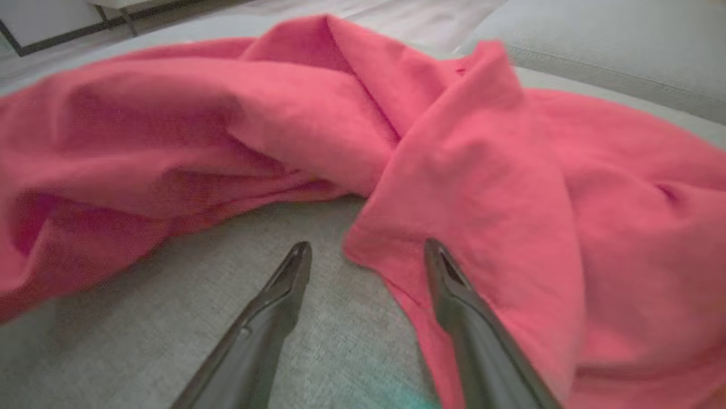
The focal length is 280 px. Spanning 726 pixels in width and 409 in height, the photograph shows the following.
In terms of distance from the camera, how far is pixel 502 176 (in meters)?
0.092

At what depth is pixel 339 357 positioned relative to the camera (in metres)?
0.092

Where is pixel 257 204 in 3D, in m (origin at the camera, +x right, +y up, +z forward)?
(-0.048, 0.010, 0.126)

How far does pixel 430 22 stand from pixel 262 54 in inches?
73.43

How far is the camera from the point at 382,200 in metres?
0.099

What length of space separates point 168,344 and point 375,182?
95 millimetres

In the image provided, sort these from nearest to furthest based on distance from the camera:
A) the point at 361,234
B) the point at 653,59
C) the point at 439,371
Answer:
the point at 439,371 < the point at 361,234 < the point at 653,59

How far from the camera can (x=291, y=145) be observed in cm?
9.7

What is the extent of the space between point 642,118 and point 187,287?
0.203 metres

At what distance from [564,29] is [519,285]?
20.74 inches

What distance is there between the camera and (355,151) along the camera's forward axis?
0.100 metres

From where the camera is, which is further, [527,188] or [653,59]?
[653,59]

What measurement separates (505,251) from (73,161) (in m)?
0.139

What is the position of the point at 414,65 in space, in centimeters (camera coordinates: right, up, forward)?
(2.1, 6.8, 11.7)

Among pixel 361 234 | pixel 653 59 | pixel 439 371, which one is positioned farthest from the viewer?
pixel 653 59

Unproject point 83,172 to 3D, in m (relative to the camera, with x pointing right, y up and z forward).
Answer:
(-0.085, 0.016, 0.081)

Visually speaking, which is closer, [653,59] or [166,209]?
[166,209]

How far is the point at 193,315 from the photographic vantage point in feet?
0.340

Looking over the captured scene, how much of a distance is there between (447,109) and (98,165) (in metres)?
0.113

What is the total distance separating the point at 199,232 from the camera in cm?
12.5

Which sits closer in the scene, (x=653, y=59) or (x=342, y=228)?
(x=342, y=228)

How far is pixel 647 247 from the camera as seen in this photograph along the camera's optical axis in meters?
0.082

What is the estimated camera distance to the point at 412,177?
9.7cm
